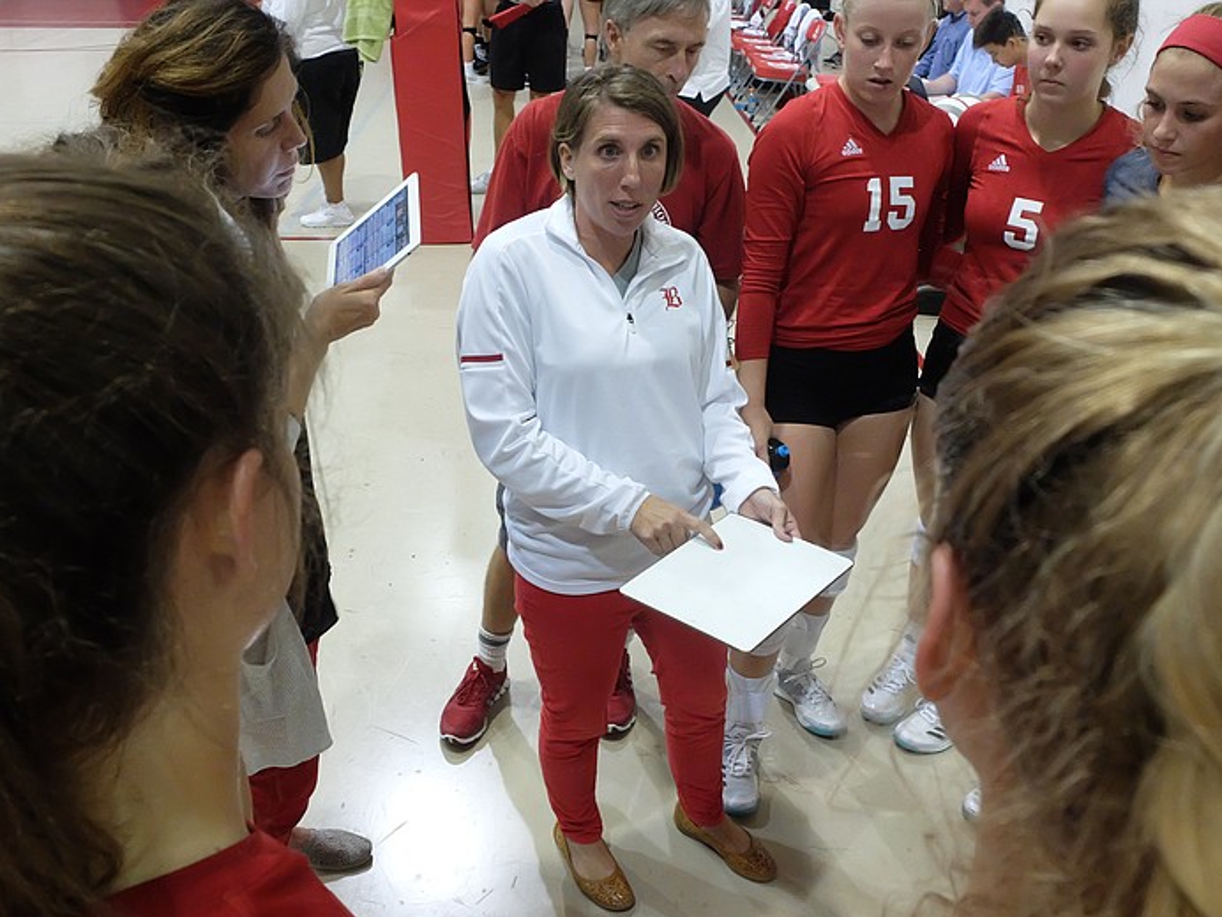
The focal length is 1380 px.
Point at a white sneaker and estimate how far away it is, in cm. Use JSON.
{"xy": [742, 769], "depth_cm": 276.8}
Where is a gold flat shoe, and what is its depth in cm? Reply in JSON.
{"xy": [735, 863], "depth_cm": 265.1}
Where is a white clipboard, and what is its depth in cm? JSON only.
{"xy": [737, 582], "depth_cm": 216.7}
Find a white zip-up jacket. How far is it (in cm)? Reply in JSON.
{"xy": [595, 394], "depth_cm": 223.7}
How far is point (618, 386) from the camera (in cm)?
223.9
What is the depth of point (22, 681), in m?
1.200
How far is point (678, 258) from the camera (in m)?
2.311
